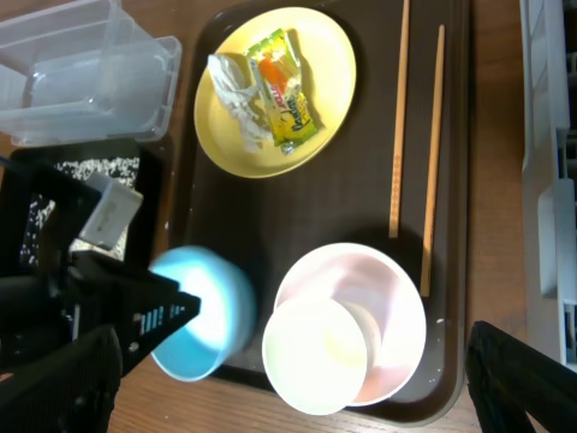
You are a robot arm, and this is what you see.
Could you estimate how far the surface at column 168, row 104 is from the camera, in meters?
That's 0.477 meters.
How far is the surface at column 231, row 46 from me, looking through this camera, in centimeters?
The surface at column 231, row 46 sits about 42.9 centimeters away.
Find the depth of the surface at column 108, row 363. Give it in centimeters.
The depth is 9.1 centimeters.
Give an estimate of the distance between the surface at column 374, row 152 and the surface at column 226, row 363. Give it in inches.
My estimate is 9.8 inches.
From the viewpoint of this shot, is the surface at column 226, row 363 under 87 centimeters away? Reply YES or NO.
YES
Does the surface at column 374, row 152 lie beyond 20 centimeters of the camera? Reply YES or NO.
YES
